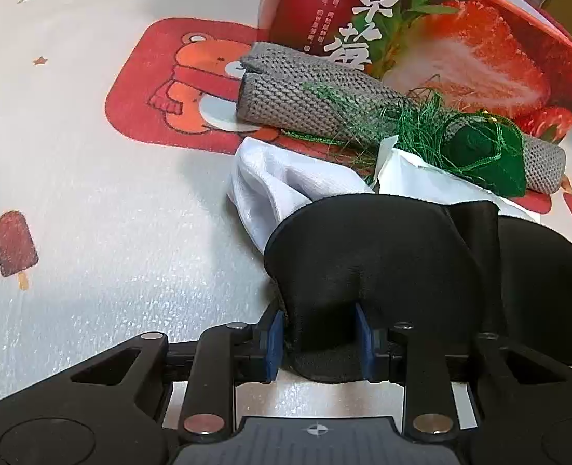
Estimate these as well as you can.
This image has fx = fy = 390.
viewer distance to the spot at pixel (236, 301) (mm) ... 173
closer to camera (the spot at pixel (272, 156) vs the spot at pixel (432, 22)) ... spot at pixel (272, 156)
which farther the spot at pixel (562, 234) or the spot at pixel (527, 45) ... spot at pixel (562, 234)
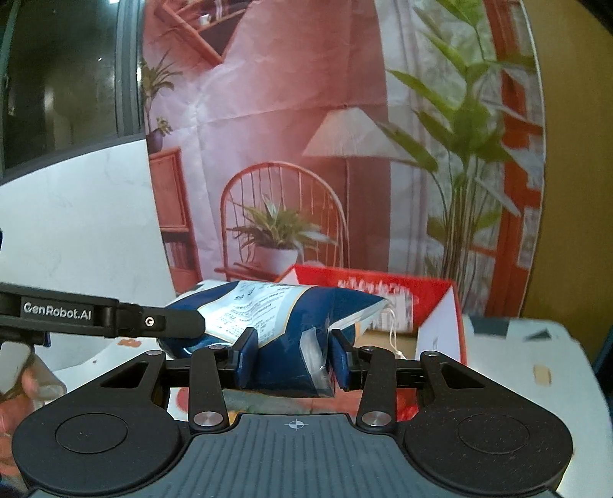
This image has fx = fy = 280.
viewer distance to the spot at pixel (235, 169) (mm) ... 800
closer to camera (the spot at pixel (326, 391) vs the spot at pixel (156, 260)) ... spot at pixel (326, 391)
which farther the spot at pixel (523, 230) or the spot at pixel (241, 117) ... spot at pixel (241, 117)
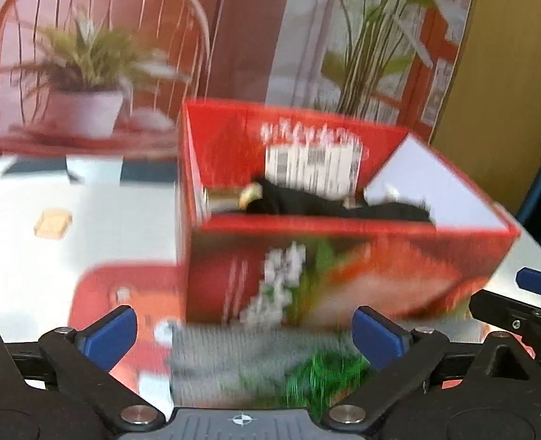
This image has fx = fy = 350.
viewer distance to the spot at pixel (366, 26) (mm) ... 573
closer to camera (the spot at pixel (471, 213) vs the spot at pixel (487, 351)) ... spot at pixel (487, 351)
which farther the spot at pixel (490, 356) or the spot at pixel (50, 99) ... spot at pixel (50, 99)
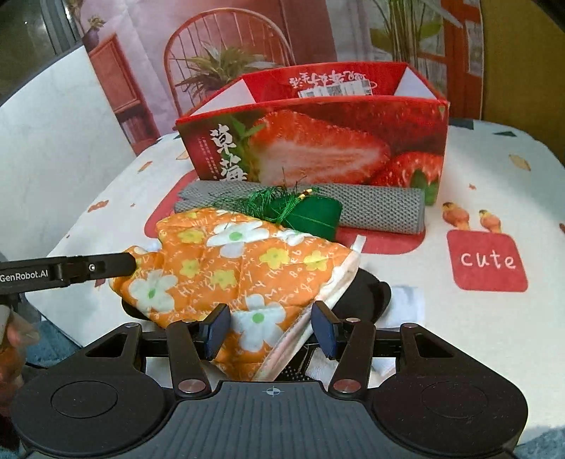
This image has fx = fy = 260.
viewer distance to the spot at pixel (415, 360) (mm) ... 63
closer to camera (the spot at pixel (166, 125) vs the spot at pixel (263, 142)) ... spot at pixel (263, 142)
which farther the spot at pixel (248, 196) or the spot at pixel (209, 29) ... spot at pixel (209, 29)
